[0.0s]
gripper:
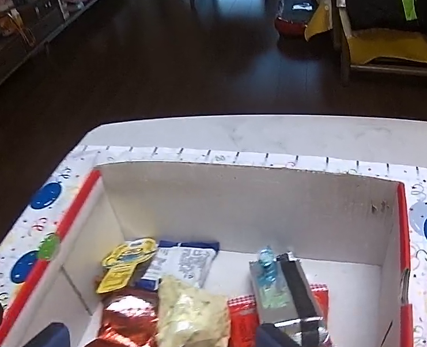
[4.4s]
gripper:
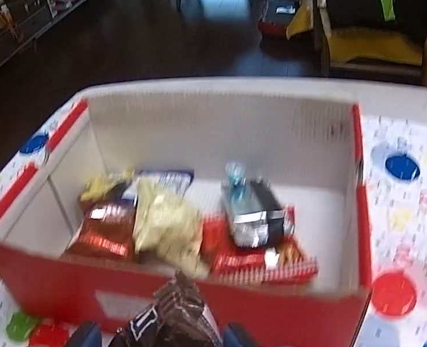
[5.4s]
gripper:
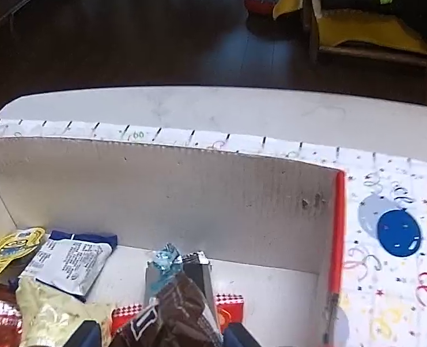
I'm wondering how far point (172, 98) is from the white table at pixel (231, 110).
approx 8 centimeters
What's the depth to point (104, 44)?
I'd say 240 centimeters.
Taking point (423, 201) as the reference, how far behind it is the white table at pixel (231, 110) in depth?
Around 12 centimeters, I think.
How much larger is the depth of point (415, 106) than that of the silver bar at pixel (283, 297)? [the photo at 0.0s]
Point (415, 106) sits 149 centimeters further back.
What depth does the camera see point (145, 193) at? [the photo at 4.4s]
Depth: 37 centimeters.
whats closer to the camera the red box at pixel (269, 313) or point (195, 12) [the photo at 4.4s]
the red box at pixel (269, 313)
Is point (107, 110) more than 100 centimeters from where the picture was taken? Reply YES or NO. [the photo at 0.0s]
YES
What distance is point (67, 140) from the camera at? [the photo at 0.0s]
Roughly 206 centimeters.
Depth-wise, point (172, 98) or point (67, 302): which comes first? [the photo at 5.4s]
Point (67, 302) is nearer the lens.
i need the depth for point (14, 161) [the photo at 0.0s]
200 centimeters from the camera.
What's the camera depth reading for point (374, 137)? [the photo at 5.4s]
Looks like 44 centimeters.
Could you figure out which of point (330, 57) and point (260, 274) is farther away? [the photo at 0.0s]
It would be point (330, 57).
